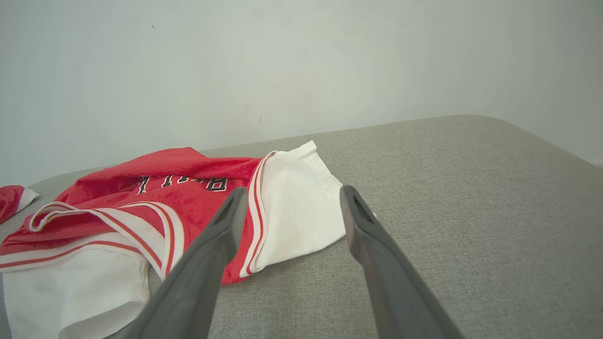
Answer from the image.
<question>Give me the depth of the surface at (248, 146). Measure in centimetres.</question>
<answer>44.7 cm</answer>
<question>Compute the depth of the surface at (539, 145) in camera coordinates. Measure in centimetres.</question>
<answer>30.4 cm</answer>
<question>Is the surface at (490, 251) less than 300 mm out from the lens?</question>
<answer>yes</answer>
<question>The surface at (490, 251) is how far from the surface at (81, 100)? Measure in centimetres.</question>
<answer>89.0 cm</answer>
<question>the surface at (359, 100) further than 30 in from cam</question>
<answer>no</answer>
